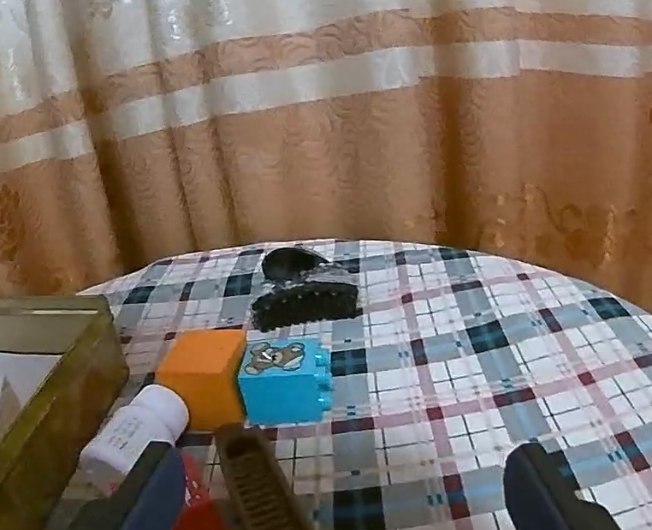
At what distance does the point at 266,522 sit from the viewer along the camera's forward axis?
188mm

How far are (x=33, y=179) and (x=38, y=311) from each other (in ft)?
0.937

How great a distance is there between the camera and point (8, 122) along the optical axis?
50.4 cm

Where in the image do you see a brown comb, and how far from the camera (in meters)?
(281, 513), 0.190 meters

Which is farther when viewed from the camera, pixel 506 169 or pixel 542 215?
pixel 542 215

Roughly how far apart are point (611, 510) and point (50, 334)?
1.130 feet

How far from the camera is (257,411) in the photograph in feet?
0.834

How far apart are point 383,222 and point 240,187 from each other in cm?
13.3

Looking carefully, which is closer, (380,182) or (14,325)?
(14,325)

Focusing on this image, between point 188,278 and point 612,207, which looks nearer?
point 188,278

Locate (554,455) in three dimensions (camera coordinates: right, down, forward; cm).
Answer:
(9.9, 8.2, 20.3)

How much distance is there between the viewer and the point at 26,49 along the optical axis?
1.609 ft

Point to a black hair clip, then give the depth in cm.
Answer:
[303,303], 33.5 cm

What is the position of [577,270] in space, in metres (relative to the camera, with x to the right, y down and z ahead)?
(0.297, 0.003, 0.575)

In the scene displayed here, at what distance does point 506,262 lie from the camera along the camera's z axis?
36.1cm

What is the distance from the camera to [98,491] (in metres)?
0.224

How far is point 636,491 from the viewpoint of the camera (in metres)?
0.171

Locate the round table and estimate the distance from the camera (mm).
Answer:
[594, 389], 232 mm

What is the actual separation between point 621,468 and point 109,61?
50.8 cm

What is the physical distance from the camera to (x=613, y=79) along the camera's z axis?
465mm
